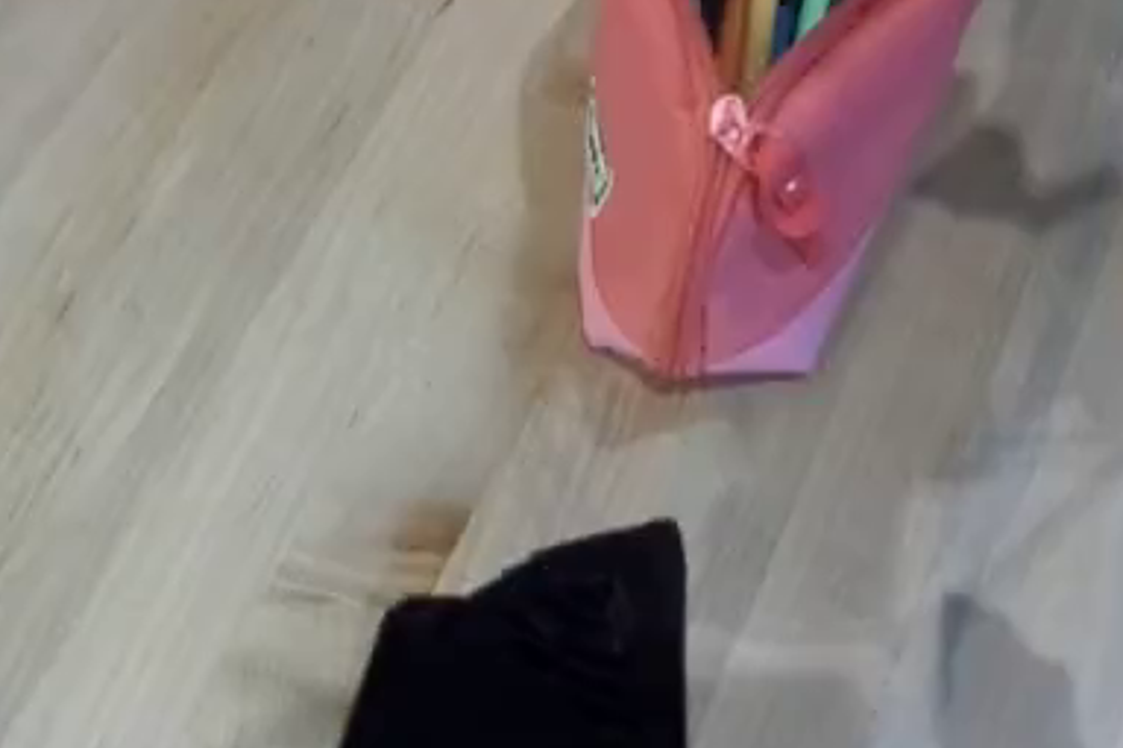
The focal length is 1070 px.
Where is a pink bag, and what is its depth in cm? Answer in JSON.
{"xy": [743, 186], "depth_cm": 27.4}
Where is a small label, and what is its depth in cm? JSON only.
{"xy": [602, 180], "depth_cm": 32.1}
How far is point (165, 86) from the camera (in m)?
0.362
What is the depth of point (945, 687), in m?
0.333
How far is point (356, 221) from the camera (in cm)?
35.6
